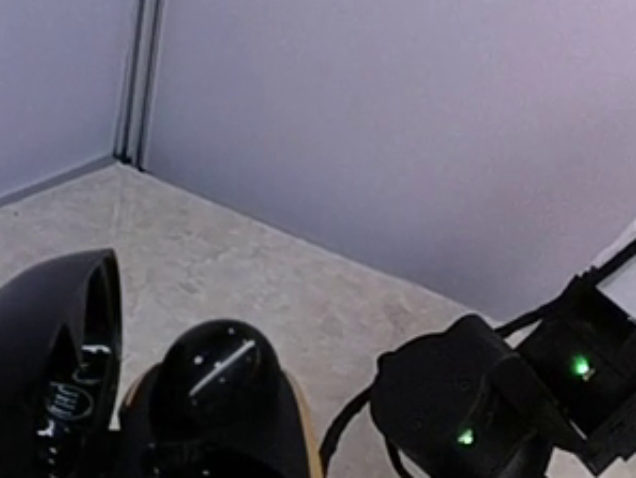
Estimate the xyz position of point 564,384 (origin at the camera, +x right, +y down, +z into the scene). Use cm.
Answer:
(13.0, 7.7, 38.0)

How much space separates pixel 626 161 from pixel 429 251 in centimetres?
25.1

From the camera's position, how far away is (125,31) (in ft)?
2.99

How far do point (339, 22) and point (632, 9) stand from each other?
12.85 inches

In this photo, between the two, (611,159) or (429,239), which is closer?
(611,159)

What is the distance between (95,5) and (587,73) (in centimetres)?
56.4

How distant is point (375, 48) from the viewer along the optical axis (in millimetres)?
826

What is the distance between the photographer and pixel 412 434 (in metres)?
0.34

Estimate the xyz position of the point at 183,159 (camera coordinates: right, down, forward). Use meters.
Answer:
(-0.178, -0.105, 0.987)

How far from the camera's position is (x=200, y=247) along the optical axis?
0.79m

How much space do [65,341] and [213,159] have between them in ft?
2.93

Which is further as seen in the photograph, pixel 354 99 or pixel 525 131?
pixel 354 99

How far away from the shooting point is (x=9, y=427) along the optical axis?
0.243 ft

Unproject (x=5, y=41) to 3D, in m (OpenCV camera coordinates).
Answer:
(-0.327, -0.207, 0.731)

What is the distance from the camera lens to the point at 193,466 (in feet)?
0.27

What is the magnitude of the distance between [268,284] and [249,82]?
0.28 m

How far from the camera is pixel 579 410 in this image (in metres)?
0.37

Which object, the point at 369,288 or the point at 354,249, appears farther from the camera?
the point at 354,249

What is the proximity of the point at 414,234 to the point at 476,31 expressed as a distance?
245 mm

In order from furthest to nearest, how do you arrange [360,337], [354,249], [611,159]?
[354,249]
[611,159]
[360,337]

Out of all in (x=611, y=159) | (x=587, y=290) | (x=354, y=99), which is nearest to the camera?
(x=587, y=290)

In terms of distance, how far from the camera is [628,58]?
715mm

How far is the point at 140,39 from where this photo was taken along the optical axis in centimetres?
93.0
